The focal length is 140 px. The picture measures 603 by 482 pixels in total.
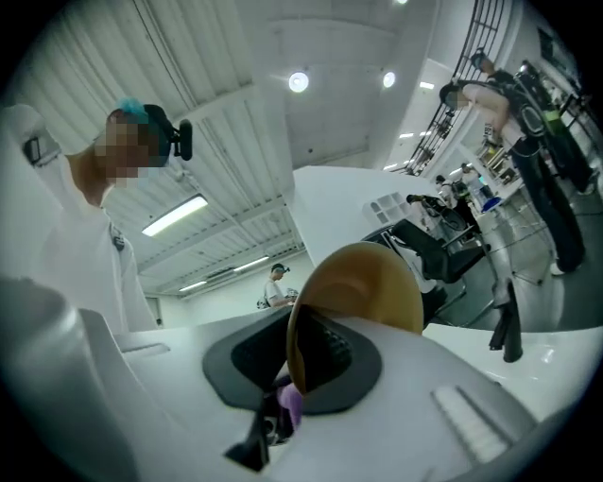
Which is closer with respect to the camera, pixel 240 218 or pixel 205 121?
pixel 205 121

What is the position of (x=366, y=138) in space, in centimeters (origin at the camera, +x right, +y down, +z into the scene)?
(308.8, -480.0, 553.6)

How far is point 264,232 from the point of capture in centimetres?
371.7

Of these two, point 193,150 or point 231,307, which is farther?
point 231,307

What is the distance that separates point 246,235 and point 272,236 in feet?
2.951

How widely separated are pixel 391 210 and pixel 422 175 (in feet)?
11.234

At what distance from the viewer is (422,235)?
0.868 metres

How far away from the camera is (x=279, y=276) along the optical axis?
2148 millimetres

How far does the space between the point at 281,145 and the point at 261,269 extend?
4.223m

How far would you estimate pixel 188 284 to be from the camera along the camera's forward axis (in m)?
4.083

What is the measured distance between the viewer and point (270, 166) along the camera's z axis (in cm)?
201.1

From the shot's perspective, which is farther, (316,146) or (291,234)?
(316,146)

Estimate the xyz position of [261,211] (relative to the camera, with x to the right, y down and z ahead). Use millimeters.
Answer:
(-773, -573, 2658)

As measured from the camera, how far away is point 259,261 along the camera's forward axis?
4368mm

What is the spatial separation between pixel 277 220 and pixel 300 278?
2.236 metres

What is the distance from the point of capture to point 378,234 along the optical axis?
4.506ft

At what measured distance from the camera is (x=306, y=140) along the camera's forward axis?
187.08 inches

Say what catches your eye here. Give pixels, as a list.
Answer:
- tan bowl (372, 282)
